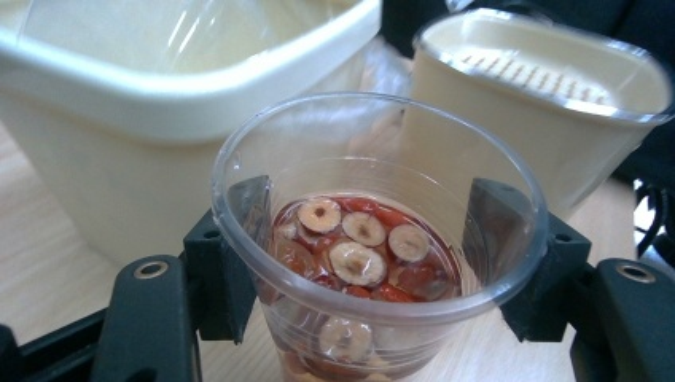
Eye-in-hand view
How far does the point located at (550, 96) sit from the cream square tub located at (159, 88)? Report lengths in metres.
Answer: 0.167 meters.
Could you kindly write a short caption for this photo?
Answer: A gripper's black fingers on either side of a clear cup of red pieces and round slices.
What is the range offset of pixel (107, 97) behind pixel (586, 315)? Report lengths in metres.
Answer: 0.034 meters.
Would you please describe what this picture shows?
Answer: A black two-fingered gripper is around a clear plastic cup holding reddish pieces and pale, ring-like slices in liquid, with two cream containers behind it on a light wood-look surface.
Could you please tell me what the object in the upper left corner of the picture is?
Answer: It is a cream-coloured container with a thick, rounded rim.
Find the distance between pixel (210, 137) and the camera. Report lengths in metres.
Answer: 0.107 meters.
